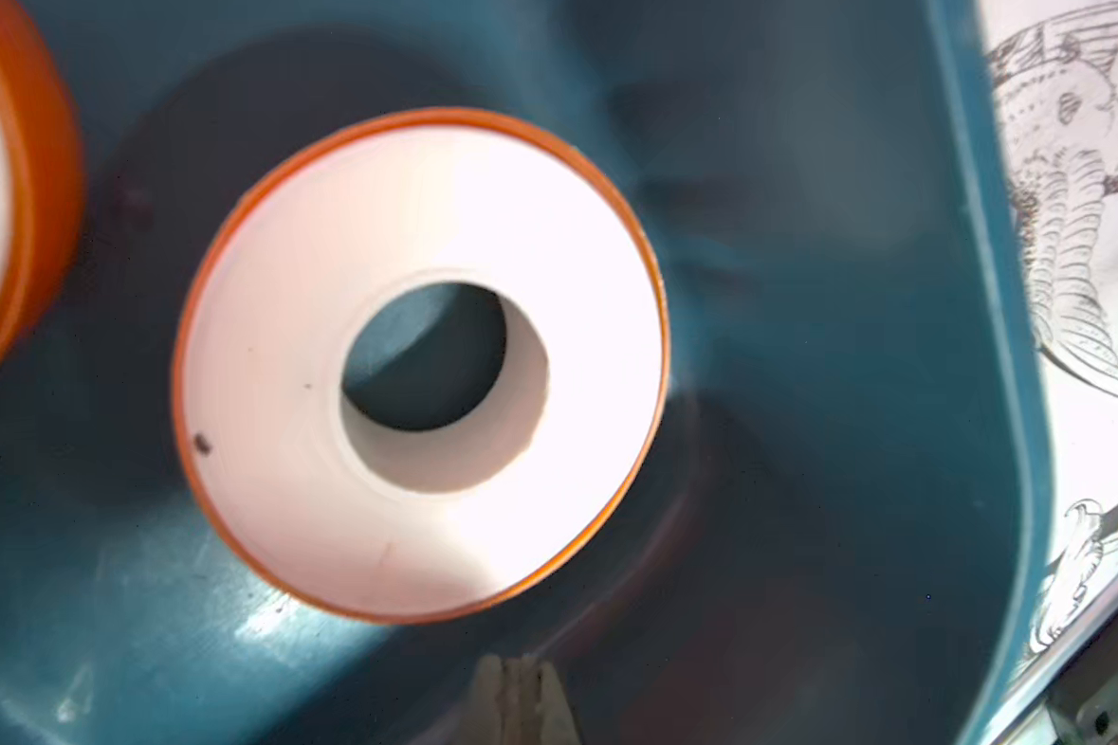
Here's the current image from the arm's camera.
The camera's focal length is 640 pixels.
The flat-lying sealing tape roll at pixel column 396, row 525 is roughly 64 mm across.
